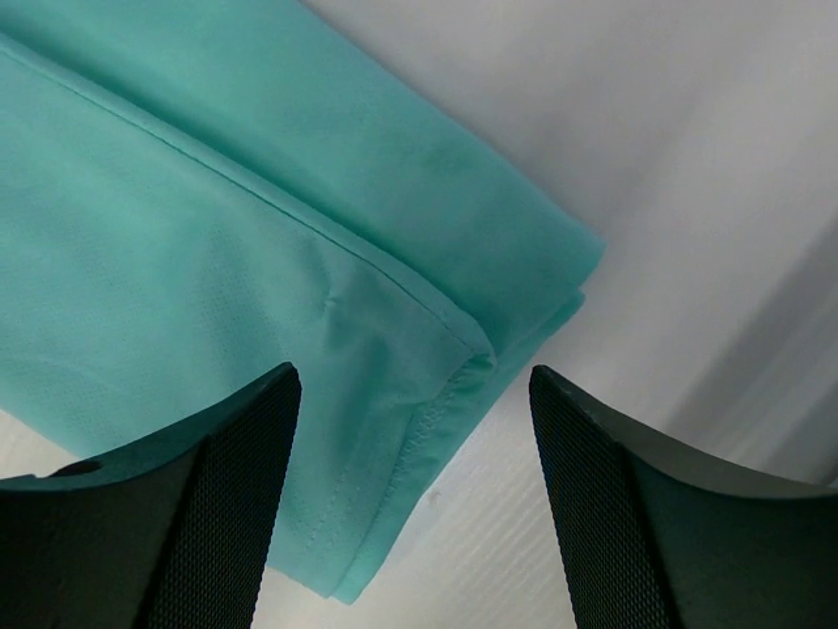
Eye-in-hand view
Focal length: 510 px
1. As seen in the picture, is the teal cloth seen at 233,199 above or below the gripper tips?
above
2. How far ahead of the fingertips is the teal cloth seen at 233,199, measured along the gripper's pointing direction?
around 0.050 m
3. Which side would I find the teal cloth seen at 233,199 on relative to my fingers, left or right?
left
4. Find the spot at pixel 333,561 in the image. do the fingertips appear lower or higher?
higher
